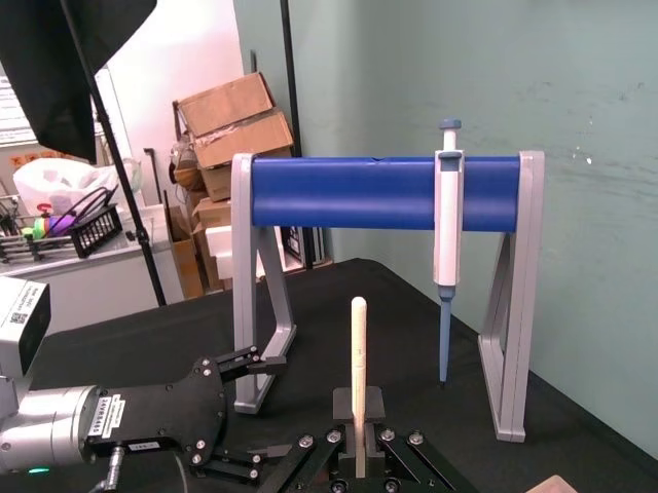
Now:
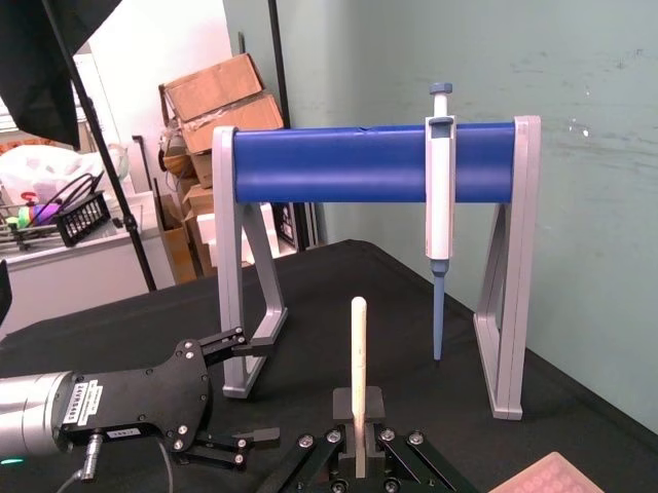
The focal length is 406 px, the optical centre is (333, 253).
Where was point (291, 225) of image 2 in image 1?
[298, 240]
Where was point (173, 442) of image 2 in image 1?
[191, 456]
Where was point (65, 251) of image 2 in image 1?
[78, 262]
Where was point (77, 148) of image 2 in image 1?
[93, 162]
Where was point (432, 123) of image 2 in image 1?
[441, 157]
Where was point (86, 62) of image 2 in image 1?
[103, 77]
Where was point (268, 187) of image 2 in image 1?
[284, 212]
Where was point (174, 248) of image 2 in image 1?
[182, 260]
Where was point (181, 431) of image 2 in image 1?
[199, 446]
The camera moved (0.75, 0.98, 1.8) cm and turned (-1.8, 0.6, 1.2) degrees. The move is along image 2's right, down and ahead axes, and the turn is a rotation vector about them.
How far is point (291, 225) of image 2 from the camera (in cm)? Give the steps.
Same point in image 1: (298, 240)
Lens distortion: small
Corrected for the turn = (298, 240) rotated by (1.8, -0.6, -1.2) degrees = (293, 228)
Shift in y = 228 - 225 = 3 px, too small to triangulate
Depth by eye ≈ 169.8 cm
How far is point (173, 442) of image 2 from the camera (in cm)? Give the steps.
Same point in image 1: (191, 456)
Lens distortion: small
Corrected for the turn = (191, 456) rotated by (1.8, -0.6, -1.2) degrees = (193, 444)
Shift in x = 193 - 173 = 20 px
Pixels from centre = 193 - 333 = -140 px
Depth = (focal length * move right - pixels from centre * move ahead) / shift = (406 * 0.75 - (-140) * 1.8) / 20 = (304.5 - (-252)) / 20 = 556.5 / 20 = 27.8 cm
